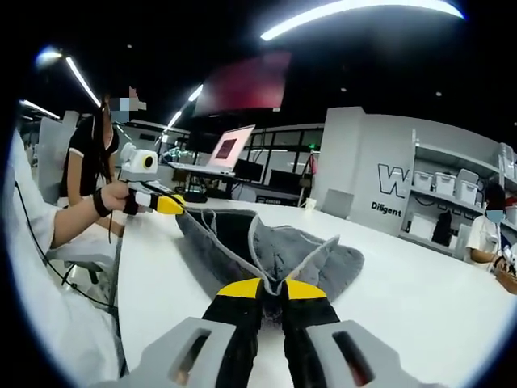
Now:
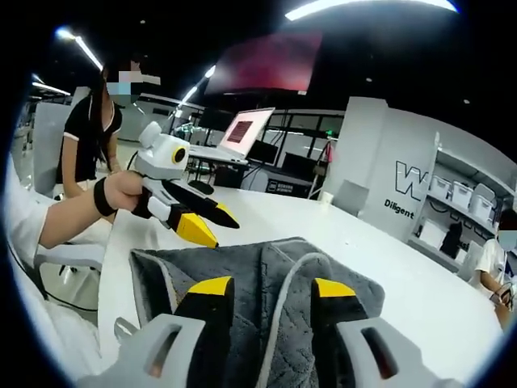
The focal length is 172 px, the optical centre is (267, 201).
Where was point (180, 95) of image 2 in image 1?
[166, 120]
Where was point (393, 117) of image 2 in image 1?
[371, 122]
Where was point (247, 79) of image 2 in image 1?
[228, 101]
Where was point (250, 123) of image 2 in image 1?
[235, 140]
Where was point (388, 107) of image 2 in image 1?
[365, 113]
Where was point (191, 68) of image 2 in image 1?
[174, 93]
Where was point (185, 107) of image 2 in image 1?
[170, 132]
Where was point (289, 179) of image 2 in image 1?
[276, 194]
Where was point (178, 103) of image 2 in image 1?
[164, 128]
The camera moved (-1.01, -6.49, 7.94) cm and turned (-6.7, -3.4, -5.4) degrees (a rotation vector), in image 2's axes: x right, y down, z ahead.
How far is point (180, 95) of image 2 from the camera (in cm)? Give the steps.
Same point in image 1: (166, 120)
Lens distortion: too large to triangulate
Depth by eye ≈ 454.0 cm
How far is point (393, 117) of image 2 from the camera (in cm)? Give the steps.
Same point in image 1: (371, 122)
Lens distortion: too large to triangulate
Depth by eye ≈ 200.8 cm
